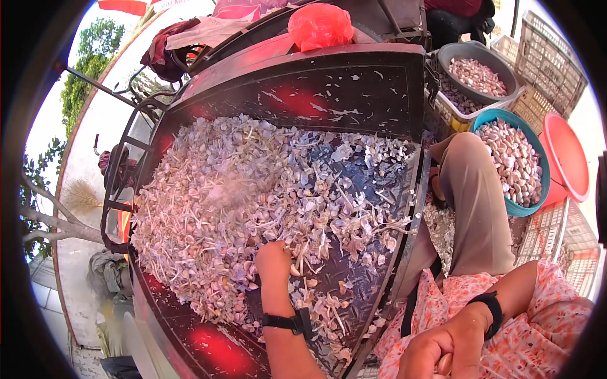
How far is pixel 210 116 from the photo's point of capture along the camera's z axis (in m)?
0.547

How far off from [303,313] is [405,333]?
209mm

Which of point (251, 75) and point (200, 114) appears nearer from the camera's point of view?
point (251, 75)

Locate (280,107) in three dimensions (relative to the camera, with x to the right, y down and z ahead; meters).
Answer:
(-0.083, -0.212, 0.407)

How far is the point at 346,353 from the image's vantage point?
32.2 centimetres

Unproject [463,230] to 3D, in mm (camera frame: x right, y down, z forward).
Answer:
(310, 65, 320)

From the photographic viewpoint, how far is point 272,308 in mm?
294

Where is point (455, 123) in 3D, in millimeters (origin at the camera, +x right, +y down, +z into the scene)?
(496, -273, 522)

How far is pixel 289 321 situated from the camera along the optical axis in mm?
283

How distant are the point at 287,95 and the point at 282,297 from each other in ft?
1.254

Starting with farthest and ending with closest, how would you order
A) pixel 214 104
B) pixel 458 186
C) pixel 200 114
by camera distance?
1. pixel 200 114
2. pixel 214 104
3. pixel 458 186

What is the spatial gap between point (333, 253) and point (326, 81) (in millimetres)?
338

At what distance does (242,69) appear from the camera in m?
0.313

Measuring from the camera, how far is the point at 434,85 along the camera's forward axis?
0.678 feet

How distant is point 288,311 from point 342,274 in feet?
0.464

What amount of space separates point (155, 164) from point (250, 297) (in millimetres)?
663

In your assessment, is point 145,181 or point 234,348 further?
point 145,181

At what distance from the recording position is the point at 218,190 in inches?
17.76

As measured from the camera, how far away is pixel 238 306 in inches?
18.50

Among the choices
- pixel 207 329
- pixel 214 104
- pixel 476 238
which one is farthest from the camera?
pixel 214 104

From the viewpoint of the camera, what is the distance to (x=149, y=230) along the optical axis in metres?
0.477

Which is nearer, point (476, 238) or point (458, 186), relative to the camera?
point (476, 238)

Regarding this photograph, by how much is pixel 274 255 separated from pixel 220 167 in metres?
0.291
